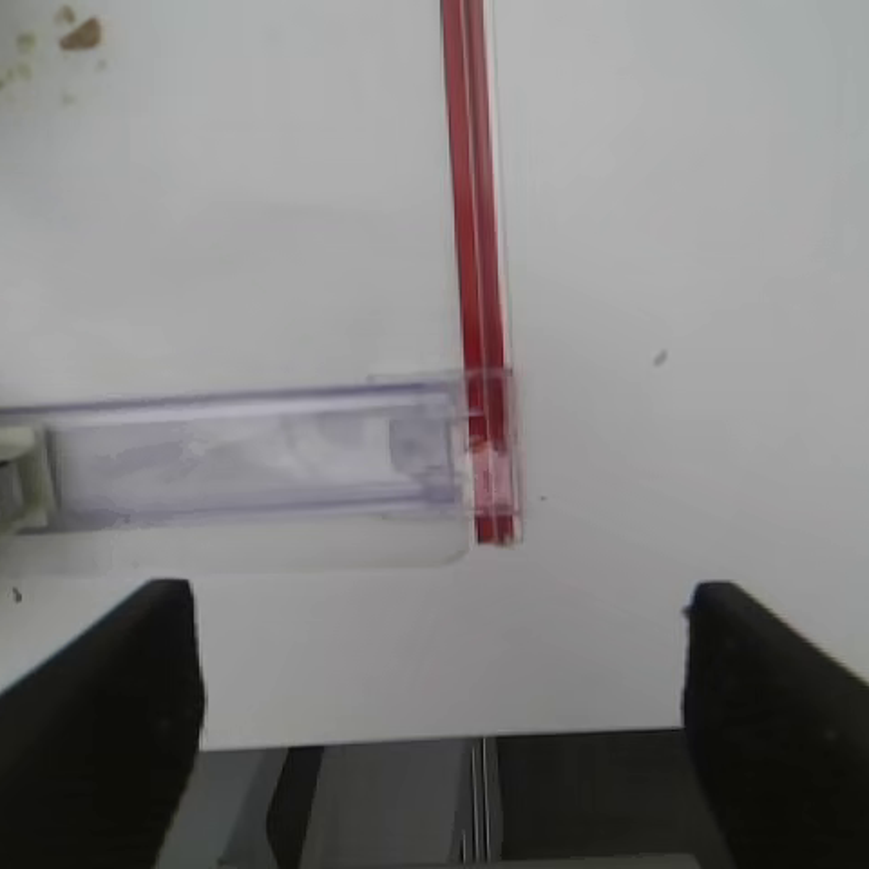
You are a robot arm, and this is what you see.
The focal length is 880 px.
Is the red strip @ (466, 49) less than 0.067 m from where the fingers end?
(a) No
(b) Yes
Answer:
a
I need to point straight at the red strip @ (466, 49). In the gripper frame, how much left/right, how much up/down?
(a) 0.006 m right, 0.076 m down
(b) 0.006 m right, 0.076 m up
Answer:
b
